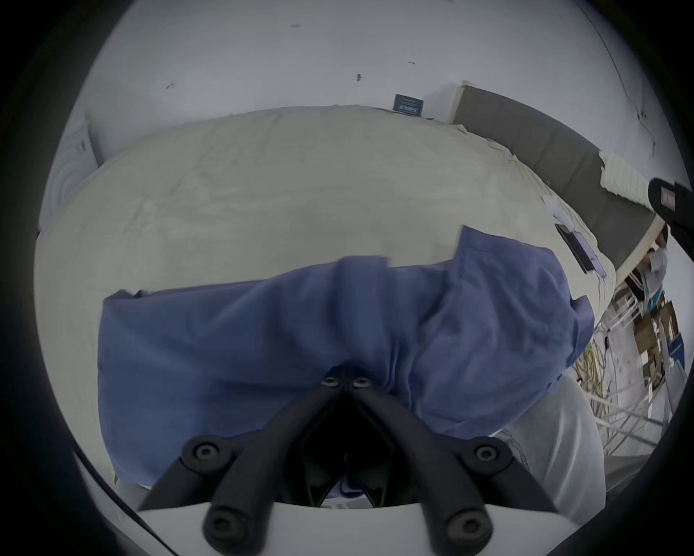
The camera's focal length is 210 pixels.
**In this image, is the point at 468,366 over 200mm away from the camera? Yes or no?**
no

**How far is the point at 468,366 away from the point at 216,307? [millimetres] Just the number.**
188

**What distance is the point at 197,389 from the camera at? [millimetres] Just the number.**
97

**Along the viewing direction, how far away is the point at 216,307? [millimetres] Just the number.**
124

